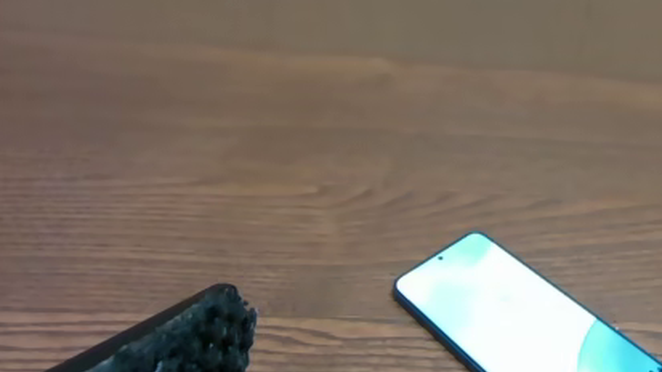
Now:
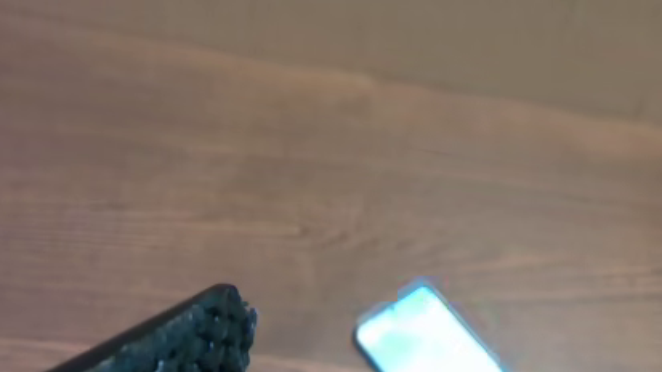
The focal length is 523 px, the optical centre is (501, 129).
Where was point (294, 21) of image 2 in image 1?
[303, 7]
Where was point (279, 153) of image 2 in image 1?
[292, 125]
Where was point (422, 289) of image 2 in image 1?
[476, 240]
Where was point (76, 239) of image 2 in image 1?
[44, 209]
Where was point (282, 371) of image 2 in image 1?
[301, 333]
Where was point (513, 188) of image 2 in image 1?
[565, 143]
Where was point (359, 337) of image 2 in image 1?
[400, 291]
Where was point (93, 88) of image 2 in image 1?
[85, 82]
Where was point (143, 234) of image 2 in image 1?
[127, 201]
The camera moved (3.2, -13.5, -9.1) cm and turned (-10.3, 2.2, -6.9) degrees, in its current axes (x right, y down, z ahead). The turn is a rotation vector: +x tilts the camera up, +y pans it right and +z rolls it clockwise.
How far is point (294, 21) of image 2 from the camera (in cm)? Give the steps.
Match in image 1: (303, 7)
Lens distortion: small
With the camera's turn undone = (303, 7) rotated by (10.3, -2.2, 6.9) degrees = (289, -127)
Parallax in y = -127 - 21 = -148 px
Pixels from centre = -127 - 129 = -256 px
Depth = (focal length * move down - pixels from centre * move ahead) / parallax = (523 * (-13.5) - (-256) * (-9.1)) / (-148) = (-7060.5 - 2329.6) / (-148) = -9390.1 / (-148) = 63.4 cm
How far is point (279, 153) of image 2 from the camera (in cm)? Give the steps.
Match in image 1: (292, 125)
Lens distortion: small
With the camera's turn undone = (292, 125) rotated by (10.3, -2.2, 6.9) degrees = (271, 2)
Parallax in y = 2 - 153 = -151 px
Pixels from centre = 2 - 129 = -127 px
Depth = (focal length * move down - pixels from centre * move ahead) / parallax = (523 * (-13.5) - (-127) * (-9.1)) / (-151) = (-7060.5 - 1155.7) / (-151) = -8216.2 / (-151) = 54.4 cm
